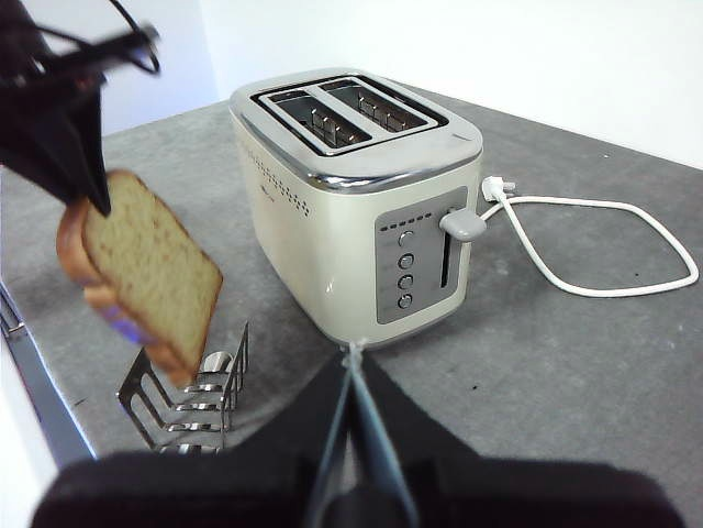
<question>Which is closer to the end-of-arm tool, the button seen at (406, 281) or the bread seen at (140, 268)?</question>
<answer>The bread.</answer>
<question>Estimate the distance from the camera to the toaster seen at (359, 171). A rough figure will do. Write numbers in words.</question>
<answer>Thirty-four centimetres.</answer>
